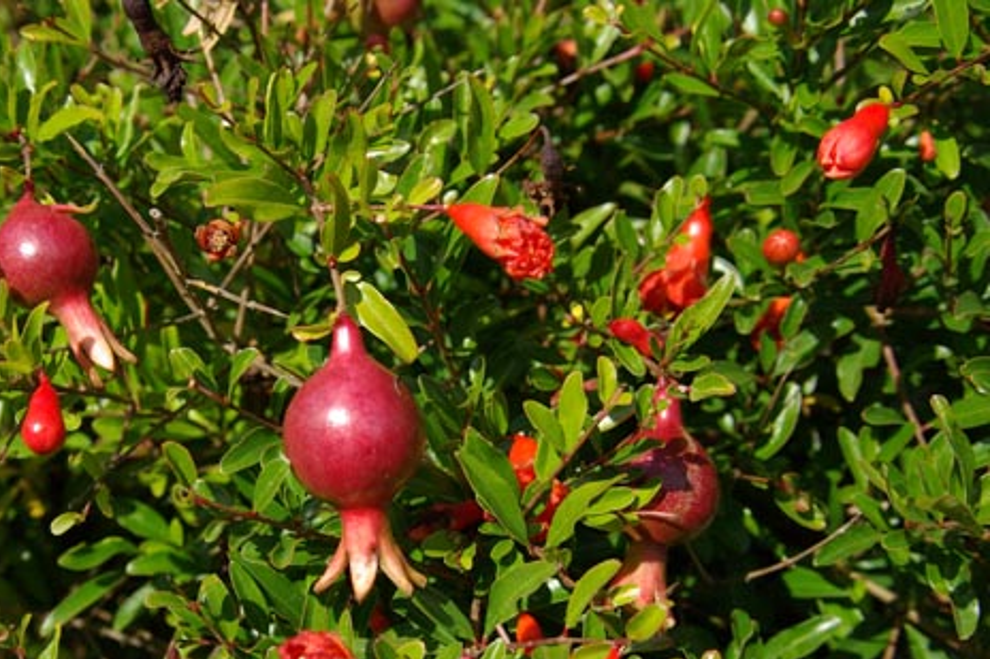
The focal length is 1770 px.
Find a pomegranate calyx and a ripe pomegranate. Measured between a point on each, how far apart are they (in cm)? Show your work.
Pomegranate calyx: at (368, 555), depth: about 47.0 cm
Ripe pomegranate: at (357, 457), depth: about 44.9 cm
Difference in the image plane: about 2.6 cm
Depth difference = 47.0 - 44.9 = 2.1 cm
Total distance = sqrt(difference in the image plane^2 + depth difference^2) = sqrt(2.6^2 + 2.1^2) = 3.3 cm
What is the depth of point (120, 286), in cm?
58.4
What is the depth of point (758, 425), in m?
0.59
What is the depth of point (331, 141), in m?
0.52
